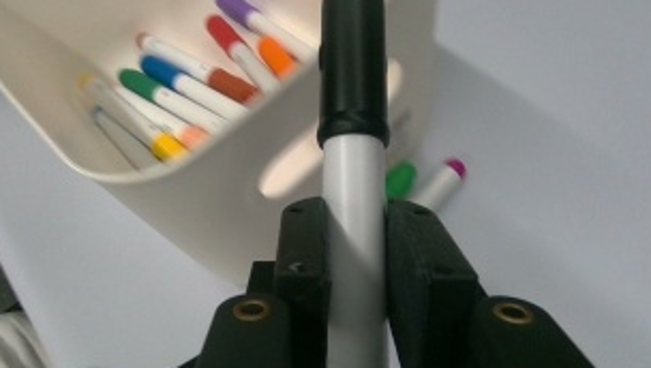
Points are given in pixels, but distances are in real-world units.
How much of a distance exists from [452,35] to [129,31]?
25.2 cm

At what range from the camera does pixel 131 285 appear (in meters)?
0.289

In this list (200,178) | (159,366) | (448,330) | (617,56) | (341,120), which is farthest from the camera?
(617,56)

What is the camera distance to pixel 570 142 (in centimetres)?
29.5

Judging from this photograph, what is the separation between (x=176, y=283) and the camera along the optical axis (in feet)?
0.938

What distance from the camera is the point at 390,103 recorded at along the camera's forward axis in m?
0.225

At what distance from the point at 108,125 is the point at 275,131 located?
0.214 m

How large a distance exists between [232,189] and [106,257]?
0.175 m

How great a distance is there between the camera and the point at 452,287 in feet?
0.233

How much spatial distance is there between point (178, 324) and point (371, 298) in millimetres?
216

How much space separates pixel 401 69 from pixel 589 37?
0.652 feet

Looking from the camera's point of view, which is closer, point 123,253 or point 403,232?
point 403,232

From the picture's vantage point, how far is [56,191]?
334mm

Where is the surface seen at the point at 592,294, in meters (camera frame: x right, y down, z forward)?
(0.142, 0.059, 0.250)

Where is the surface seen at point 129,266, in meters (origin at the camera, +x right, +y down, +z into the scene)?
(-0.128, 0.054, 0.296)

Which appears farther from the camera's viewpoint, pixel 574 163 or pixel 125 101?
pixel 125 101

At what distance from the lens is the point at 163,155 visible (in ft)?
1.012

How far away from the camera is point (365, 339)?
8.8cm

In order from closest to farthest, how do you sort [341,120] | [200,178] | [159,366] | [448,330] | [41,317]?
[448,330] → [341,120] → [200,178] → [159,366] → [41,317]

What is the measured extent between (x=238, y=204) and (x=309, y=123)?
0.043m

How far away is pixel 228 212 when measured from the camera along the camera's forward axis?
18.7cm

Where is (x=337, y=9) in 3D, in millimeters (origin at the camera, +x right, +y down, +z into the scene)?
(3, -45, 121)

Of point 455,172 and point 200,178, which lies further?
point 455,172
